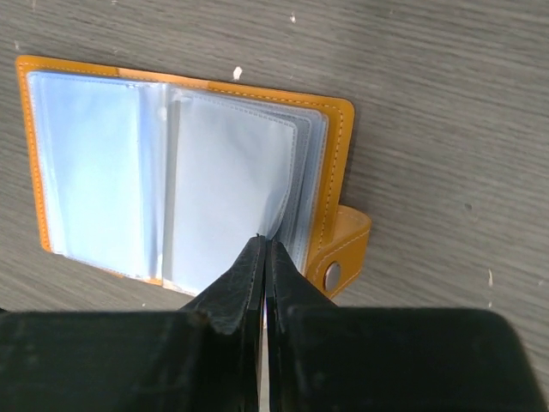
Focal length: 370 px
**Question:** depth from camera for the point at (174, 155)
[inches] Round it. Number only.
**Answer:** 6

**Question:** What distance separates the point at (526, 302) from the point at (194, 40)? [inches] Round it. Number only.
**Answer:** 6

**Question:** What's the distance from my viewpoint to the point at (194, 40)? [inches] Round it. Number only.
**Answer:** 6

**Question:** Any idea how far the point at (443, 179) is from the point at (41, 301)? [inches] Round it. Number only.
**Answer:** 10

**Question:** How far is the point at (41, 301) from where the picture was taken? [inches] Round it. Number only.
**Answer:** 9

